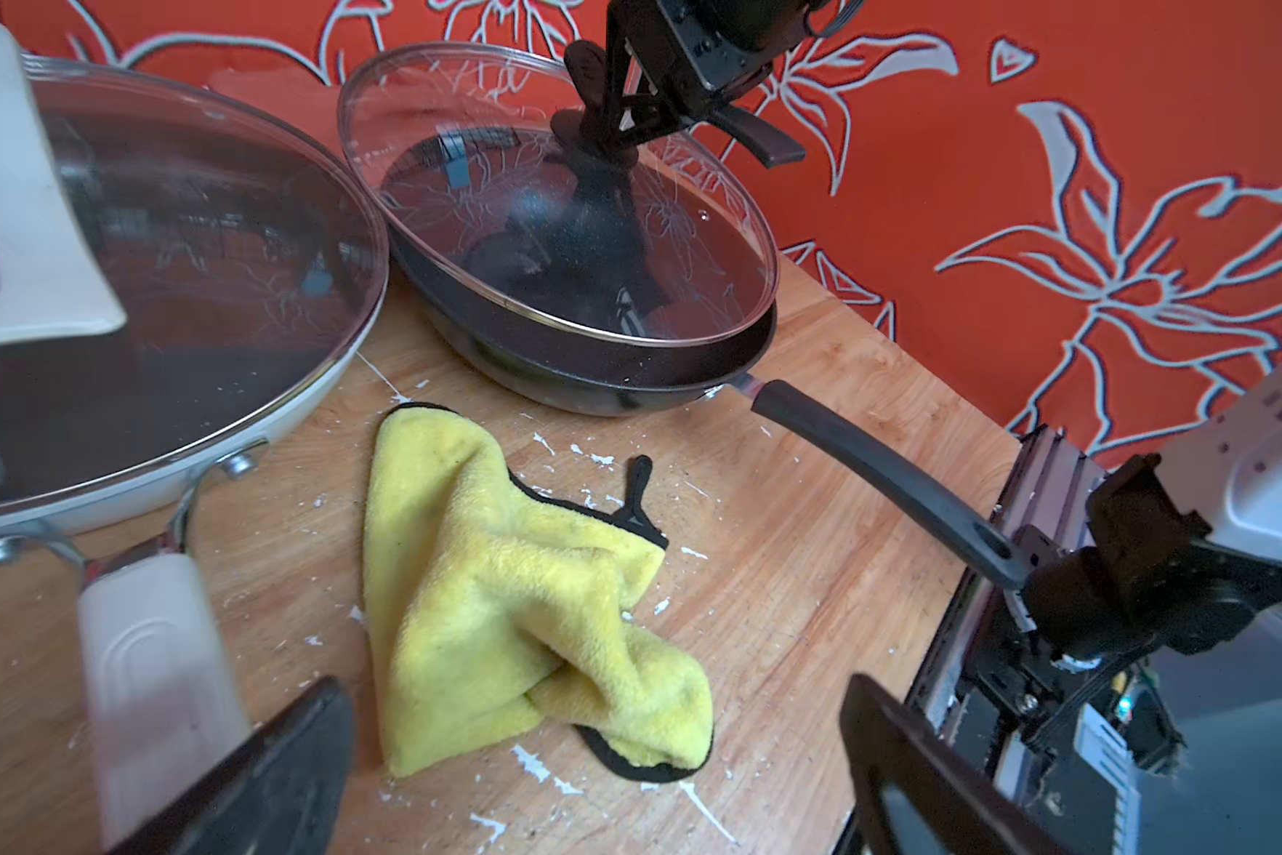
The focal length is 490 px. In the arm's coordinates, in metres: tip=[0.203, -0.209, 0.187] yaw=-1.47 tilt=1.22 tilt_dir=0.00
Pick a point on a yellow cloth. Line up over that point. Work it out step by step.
Yellow cloth: at (505, 574)
Going straight down, the gripper lands at: (485, 808)
Offset right in the image ≈ -0.012 m (measured in the arm's xy plane; from this camera angle, the point appears right of the landing spot)
Offset up in the image ≈ 0.061 m
Image right, in the arm's axes = (cos(yaw), sin(yaw)) = (cos(-1.47), sin(-1.47)) = (0.101, -0.995)
Image up, in the arm's axes = (-sin(yaw), cos(yaw)) = (0.995, 0.101)
Move = offset right * image right + offset up * image up = -0.012 * (0.101, -0.995) + 0.061 * (0.995, 0.101) = (0.059, 0.018) m
Target = tip + move = (0.203, -0.209) + (0.059, 0.018) = (0.262, -0.191) m
Length of the move = sqrt(0.059^2 + 0.018^2) = 0.062 m
Lined up already (within 0.02 m)? 0.062 >= 0.02, so no
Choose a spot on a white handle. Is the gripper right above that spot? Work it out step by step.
White handle: at (160, 655)
Going straight down, the gripper lands at: (485, 808)
Offset right in the image ≈ -0.107 m
Offset up in the image ≈ 0.020 m
Image right, in the arm's axes = (cos(yaw), sin(yaw)) = (cos(-1.47), sin(-1.47)) = (0.101, -0.995)
Image up, in the arm's axes = (-sin(yaw), cos(yaw)) = (0.995, 0.101)
Move = offset right * image right + offset up * image up = -0.107 * (0.101, -0.995) + 0.020 * (0.995, 0.101) = (0.009, 0.108) m
Target = tip + move = (0.203, -0.209) + (0.009, 0.108) = (0.212, -0.101) m
Length of the move = sqrt(0.009^2 + 0.108^2) = 0.108 m
Lined up (within 0.02 m)? 0.108 >= 0.02, so no
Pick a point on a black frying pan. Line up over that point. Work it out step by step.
Black frying pan: at (565, 363)
Going straight down, the gripper lands at: (485, 808)
Offset right in the image ≈ 0.009 m
Offset up in the image ≈ 0.187 m
Image right, in the arm's axes = (cos(yaw), sin(yaw)) = (cos(-1.47), sin(-1.47)) = (0.101, -0.995)
Image up, in the arm's axes = (-sin(yaw), cos(yaw)) = (0.995, 0.101)
Move = offset right * image right + offset up * image up = 0.009 * (0.101, -0.995) + 0.187 * (0.995, 0.101) = (0.187, 0.010) m
Target = tip + move = (0.203, -0.209) + (0.187, 0.010) = (0.390, -0.199) m
Length of the move = sqrt(0.187^2 + 0.010^2) = 0.187 m
Lined up already (within 0.02 m)? 0.187 >= 0.02, so no
